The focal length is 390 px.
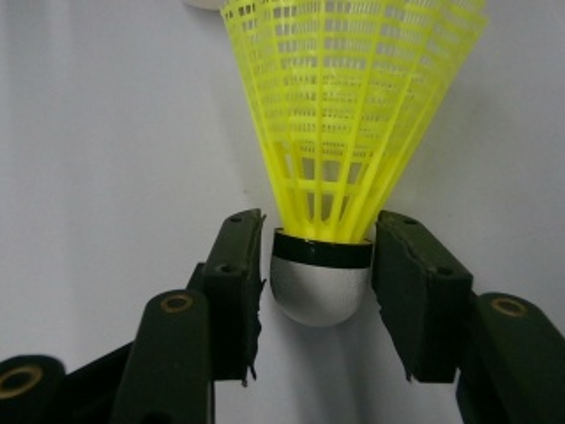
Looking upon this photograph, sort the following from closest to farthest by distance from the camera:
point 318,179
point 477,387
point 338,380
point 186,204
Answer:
point 477,387 < point 318,179 < point 338,380 < point 186,204

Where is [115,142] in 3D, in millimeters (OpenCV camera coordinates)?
(-62, -26, 141)

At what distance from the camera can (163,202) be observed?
0.132 metres

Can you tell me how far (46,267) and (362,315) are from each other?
0.108m

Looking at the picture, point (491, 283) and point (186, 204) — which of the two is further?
point (186, 204)

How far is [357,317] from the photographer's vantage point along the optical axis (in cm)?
11.3

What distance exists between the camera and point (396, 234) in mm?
82

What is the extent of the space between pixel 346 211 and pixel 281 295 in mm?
24

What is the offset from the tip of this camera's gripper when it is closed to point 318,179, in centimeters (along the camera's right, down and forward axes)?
(0.0, -1.4, -2.9)

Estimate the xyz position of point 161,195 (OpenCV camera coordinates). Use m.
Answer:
(-0.042, -0.006, 0.132)

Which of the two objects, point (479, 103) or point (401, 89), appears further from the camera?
point (479, 103)

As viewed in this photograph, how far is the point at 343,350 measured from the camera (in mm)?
111

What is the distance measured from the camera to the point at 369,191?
0.283ft

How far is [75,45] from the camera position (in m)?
0.156

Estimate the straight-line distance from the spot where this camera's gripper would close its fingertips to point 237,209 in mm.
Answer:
28

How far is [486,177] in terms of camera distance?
0.117 metres

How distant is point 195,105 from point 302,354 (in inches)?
3.66

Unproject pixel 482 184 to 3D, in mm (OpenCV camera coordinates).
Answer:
(61, -8, 117)

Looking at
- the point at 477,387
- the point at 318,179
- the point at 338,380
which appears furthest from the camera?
the point at 338,380

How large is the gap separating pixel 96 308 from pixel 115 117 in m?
0.070

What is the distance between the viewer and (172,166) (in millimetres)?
135

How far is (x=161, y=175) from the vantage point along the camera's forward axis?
0.134m

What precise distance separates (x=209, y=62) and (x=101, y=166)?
55 mm

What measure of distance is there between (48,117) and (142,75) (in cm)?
4.1

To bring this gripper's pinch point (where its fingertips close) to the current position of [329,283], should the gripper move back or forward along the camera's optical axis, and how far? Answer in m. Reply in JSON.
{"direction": "back", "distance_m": 0.028}

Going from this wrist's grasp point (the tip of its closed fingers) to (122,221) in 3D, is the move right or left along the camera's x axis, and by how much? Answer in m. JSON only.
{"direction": "left", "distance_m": 0.063}

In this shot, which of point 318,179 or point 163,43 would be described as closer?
point 318,179
